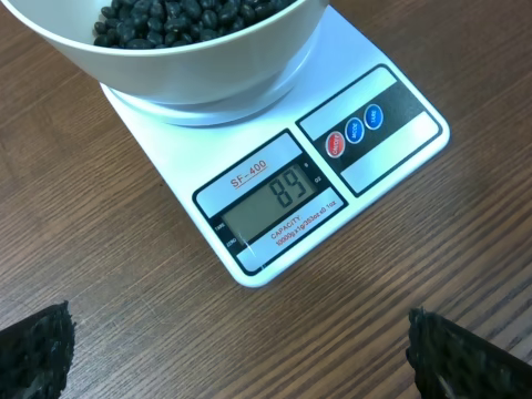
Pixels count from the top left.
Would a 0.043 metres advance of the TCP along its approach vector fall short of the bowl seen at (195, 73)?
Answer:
Yes.
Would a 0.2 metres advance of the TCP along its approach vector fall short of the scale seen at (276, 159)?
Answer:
No.
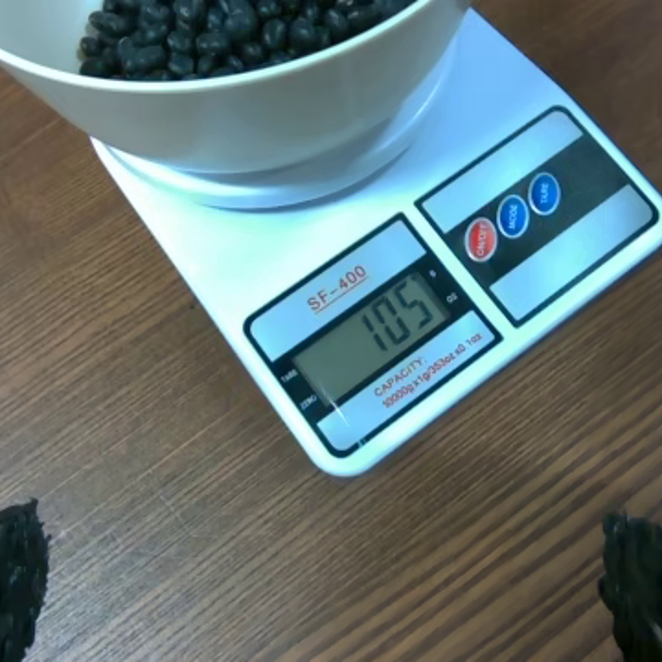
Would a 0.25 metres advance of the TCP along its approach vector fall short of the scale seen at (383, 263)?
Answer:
No.
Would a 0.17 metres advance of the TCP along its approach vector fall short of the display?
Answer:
No.
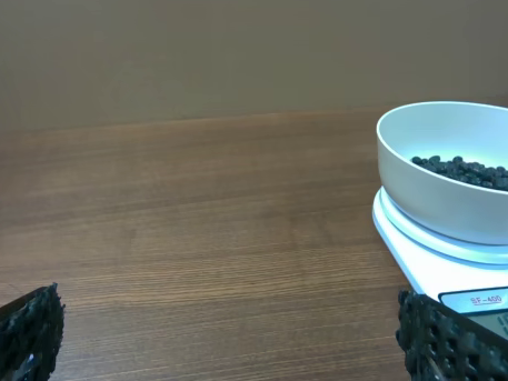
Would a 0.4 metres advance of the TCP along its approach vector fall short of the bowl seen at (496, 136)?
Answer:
No.
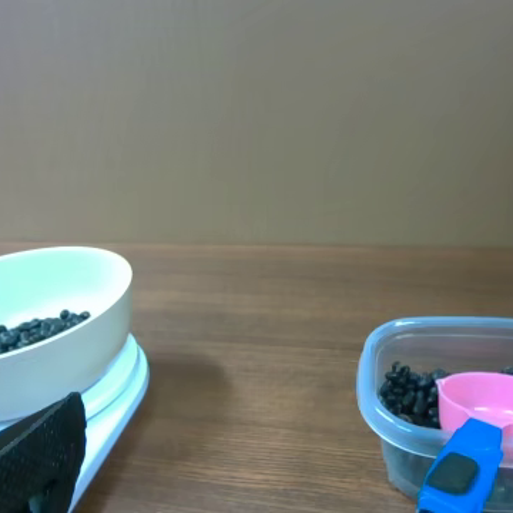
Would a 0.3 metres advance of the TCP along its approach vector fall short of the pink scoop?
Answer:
No.
